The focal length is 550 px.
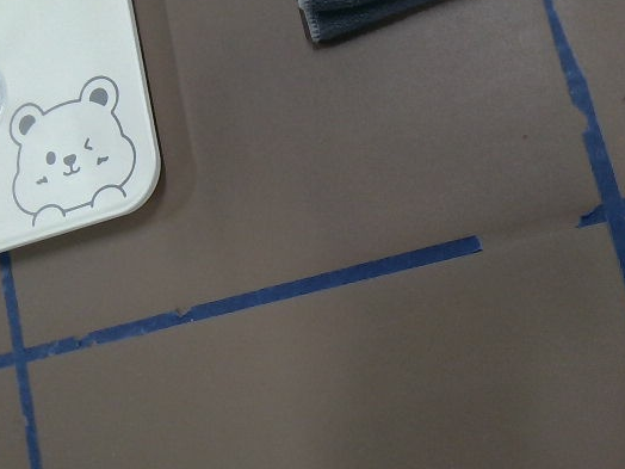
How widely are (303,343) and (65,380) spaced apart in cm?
17.4

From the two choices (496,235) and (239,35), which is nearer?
(496,235)

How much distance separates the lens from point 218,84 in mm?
370

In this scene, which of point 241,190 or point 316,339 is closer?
point 316,339

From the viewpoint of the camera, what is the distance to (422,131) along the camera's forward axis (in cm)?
32.6

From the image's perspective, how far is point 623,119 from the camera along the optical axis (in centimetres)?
29.5

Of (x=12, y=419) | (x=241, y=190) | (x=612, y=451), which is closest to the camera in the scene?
(x=612, y=451)

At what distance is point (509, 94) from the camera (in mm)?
314

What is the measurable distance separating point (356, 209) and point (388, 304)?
0.199 feet

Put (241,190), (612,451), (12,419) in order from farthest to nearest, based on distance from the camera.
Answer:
(12,419) → (241,190) → (612,451)

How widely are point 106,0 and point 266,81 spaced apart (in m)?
0.141

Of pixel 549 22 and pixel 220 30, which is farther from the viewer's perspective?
pixel 220 30

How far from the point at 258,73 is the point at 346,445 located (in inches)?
9.40

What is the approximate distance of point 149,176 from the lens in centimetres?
37.2

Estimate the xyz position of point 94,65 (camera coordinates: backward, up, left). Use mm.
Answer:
(-398, 120, 153)

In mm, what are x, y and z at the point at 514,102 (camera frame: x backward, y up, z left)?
(-313, 76, -115)

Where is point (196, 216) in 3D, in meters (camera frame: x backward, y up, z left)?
(-0.365, 0.012, 0.076)

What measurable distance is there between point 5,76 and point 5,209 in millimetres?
100

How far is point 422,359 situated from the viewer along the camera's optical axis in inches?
12.34

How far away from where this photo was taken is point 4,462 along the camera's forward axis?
0.390 m

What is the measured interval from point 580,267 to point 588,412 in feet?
0.252

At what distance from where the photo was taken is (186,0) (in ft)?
1.259

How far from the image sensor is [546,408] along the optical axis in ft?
0.957
